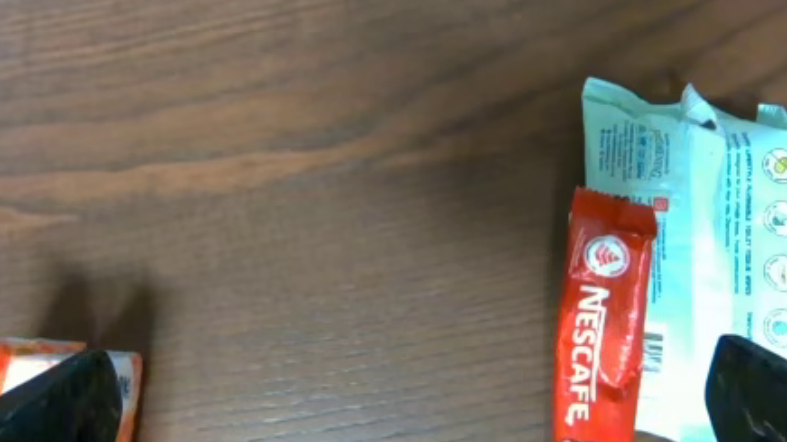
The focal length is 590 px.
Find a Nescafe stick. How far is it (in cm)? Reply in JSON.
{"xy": [601, 347], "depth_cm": 19.9}
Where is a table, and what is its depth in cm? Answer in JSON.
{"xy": [416, 419], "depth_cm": 22.7}
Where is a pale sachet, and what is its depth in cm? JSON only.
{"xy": [724, 221], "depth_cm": 20.7}
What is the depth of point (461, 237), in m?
0.24
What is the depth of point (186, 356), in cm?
24.4
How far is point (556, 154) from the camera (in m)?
0.25
